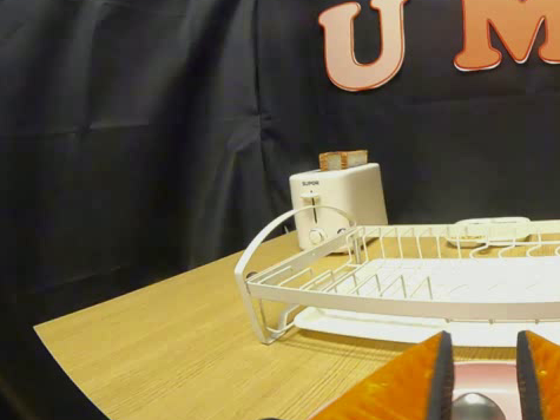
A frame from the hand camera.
The photo places point (476, 175) at a depth of 793 mm.
The z-distance from the camera to the empty dish rack located at (469, 282) is 412 mm.
Between point (193, 325) and point (527, 181), the one that comes first in depth is point (193, 325).
The scene depth at point (272, 182) is 1180 mm.
